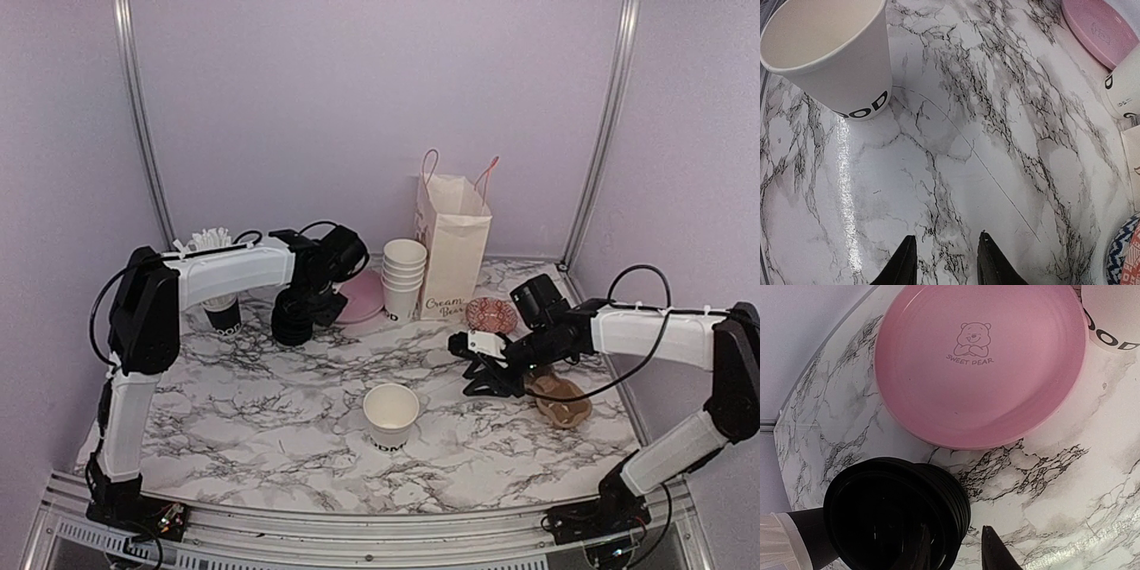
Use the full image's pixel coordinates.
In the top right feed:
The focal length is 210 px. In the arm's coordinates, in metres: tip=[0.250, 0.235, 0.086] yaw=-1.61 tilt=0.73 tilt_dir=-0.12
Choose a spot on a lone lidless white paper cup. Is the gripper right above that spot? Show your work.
Lone lidless white paper cup: pixel (831, 56)
Spot straight below the gripper: (939, 225)
Offset right in the image ≈ -0.056 m
Offset up in the image ≈ 0.085 m
Image right, in the arm's axes = (cos(yaw), sin(yaw)) = (cos(-1.61), sin(-1.61)) = (-0.039, -0.999)
Image up, in the arm's axes = (-sin(yaw), cos(yaw)) = (0.999, -0.039)
Move = offset right × image right + offset up × image up = -0.056 × (-0.039, -0.999) + 0.085 × (0.999, -0.039) = (0.087, 0.053) m
Target = tip + move = (0.250, 0.235) + (0.087, 0.053) = (0.337, 0.288) m
Length of the move = √(0.087² + 0.053²) = 0.102 m
Lined up (within 0.02 m)? 0.102 ≥ 0.02, so no
